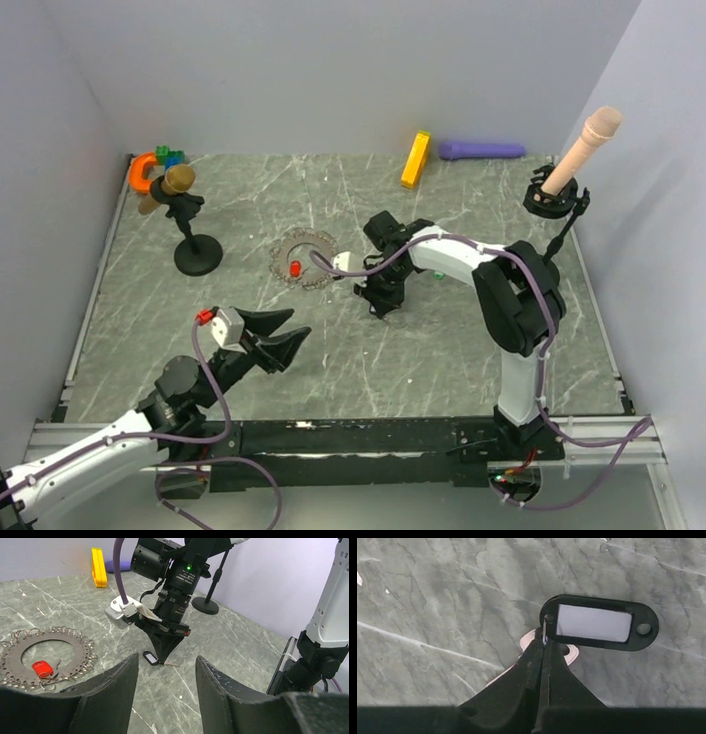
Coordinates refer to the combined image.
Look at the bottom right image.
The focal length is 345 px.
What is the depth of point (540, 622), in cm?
14.7
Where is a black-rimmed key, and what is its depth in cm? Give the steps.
Pixel: (596, 624)
Edges: (540, 618), (658, 627)
Span in pixels = sqrt((658 - 540)**2 + (627 - 618)**2) = 118 px
True span ~ 4.9 cm
Distance = focal length * true span / span in pixels = 345 * 4.9 / 118 = 14.3 cm
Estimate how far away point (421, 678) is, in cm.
17.9
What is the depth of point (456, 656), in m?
0.168
